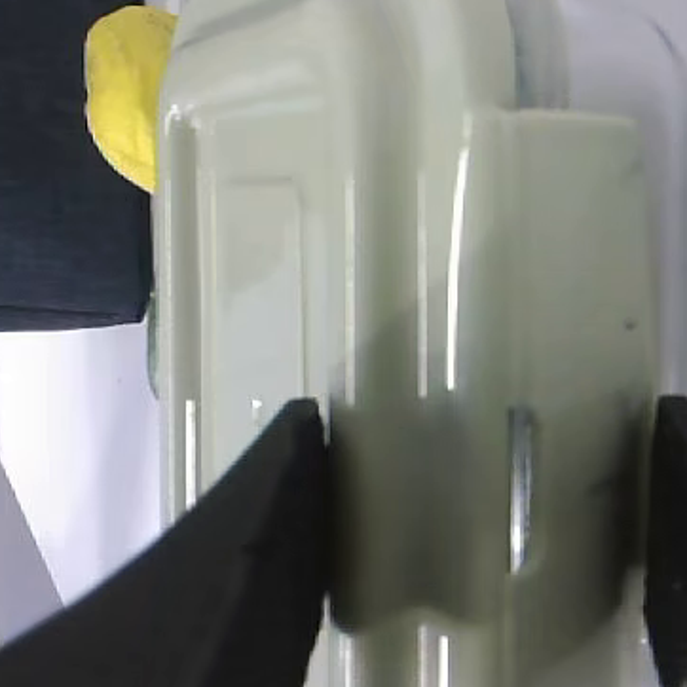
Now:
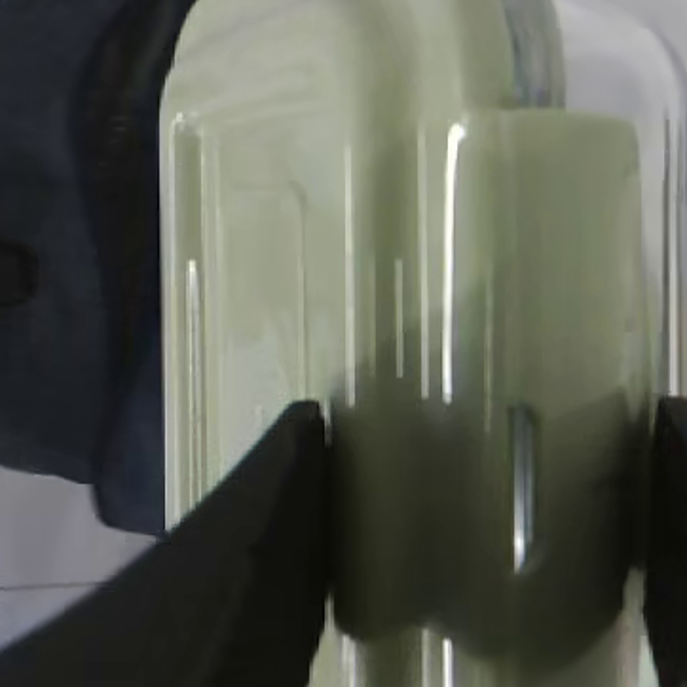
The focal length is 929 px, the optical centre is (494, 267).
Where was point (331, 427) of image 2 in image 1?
on the gripper
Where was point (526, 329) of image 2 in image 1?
moved
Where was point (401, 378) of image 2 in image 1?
moved
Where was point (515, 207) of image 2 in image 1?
moved
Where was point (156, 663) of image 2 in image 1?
on the gripper
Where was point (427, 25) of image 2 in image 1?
moved
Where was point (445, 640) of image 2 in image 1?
moved
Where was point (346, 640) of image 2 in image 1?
moved
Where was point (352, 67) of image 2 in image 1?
moved
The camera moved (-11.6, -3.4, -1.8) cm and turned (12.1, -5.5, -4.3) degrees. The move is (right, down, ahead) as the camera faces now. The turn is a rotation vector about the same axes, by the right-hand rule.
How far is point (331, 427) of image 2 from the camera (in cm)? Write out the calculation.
Same point in image 1: it moves with the camera, so can't triangulate
Depth ~ 11.2 cm
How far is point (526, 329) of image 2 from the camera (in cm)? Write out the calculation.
Same point in image 1: it moved, so can't triangulate
Depth ~ 9.3 cm
